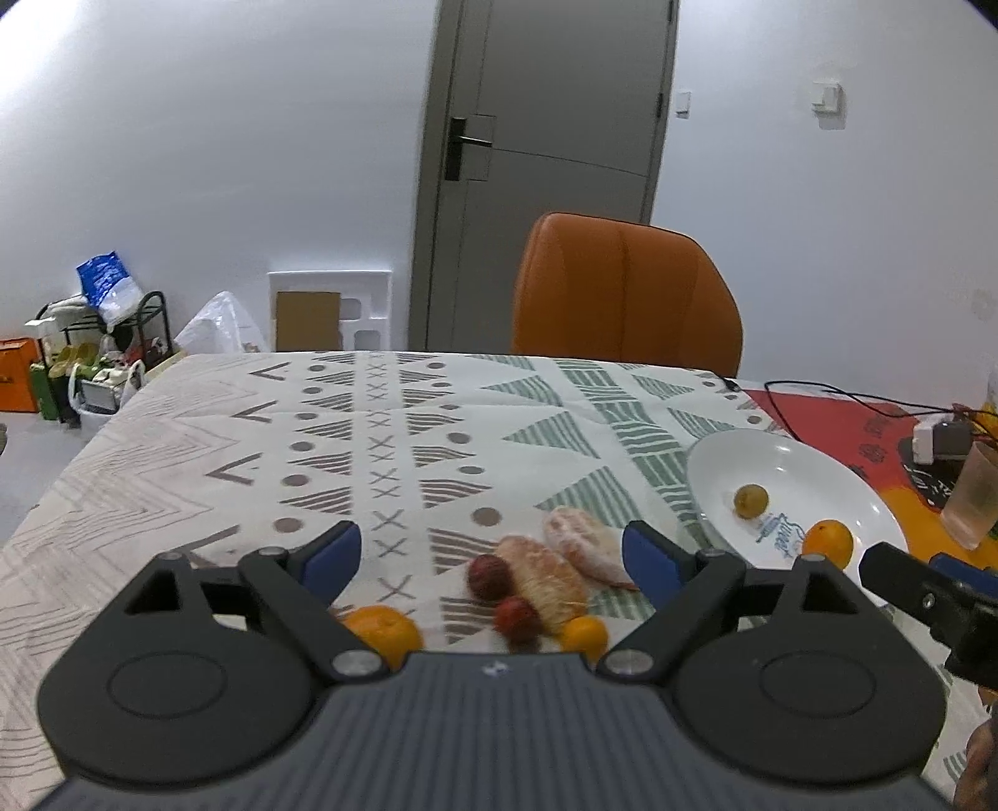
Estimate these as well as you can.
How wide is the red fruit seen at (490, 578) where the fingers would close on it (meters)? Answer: 0.024 meters
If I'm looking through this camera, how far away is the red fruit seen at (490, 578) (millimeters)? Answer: 237 millimeters
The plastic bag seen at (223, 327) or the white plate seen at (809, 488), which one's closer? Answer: The white plate
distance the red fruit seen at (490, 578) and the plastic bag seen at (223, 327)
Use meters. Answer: 1.500 meters
